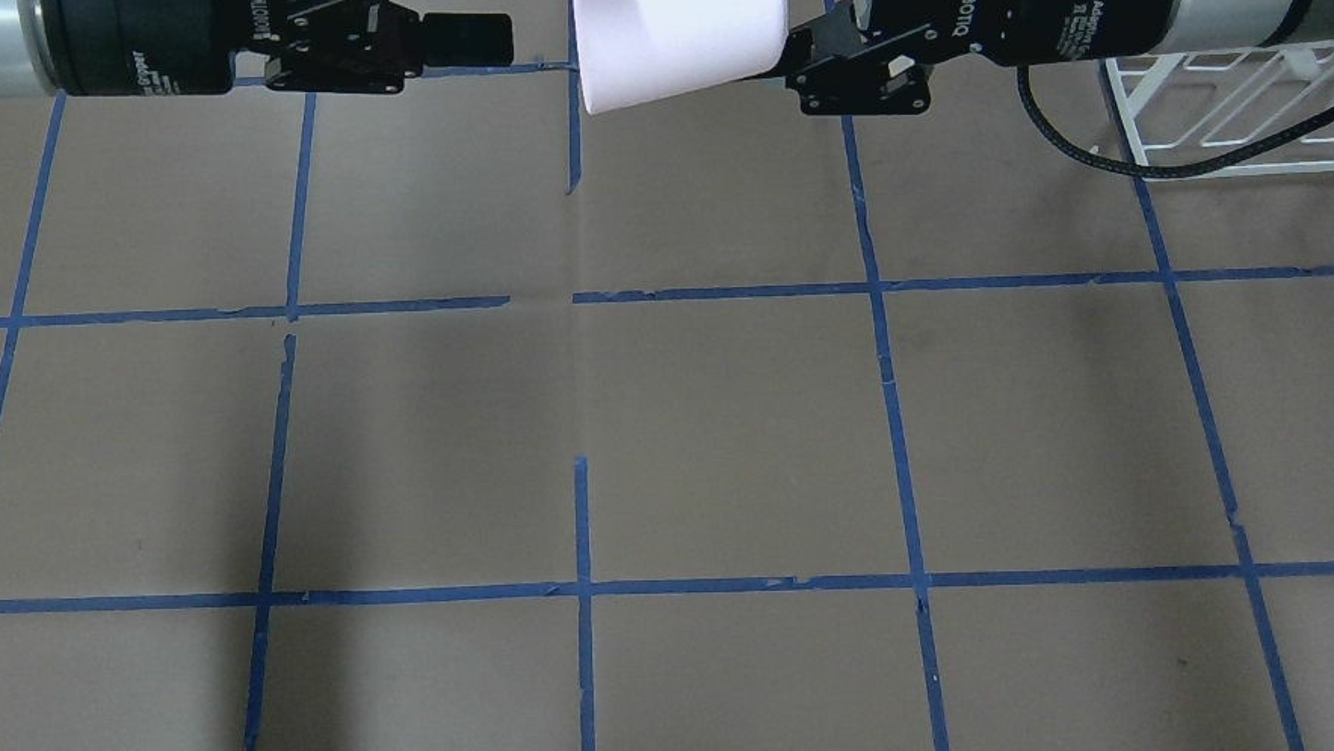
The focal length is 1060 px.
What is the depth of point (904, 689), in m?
0.744
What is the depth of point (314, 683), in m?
0.768
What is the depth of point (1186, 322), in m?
0.843
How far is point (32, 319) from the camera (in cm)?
90.3
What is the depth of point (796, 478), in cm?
80.7
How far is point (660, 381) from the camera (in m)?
0.849
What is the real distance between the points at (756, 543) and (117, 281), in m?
0.579
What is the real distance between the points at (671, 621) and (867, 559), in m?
0.153
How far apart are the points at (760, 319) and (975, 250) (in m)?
0.191
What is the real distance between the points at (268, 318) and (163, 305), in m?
0.093
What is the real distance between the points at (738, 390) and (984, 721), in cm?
29.0
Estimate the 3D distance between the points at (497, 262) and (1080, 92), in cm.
54.0
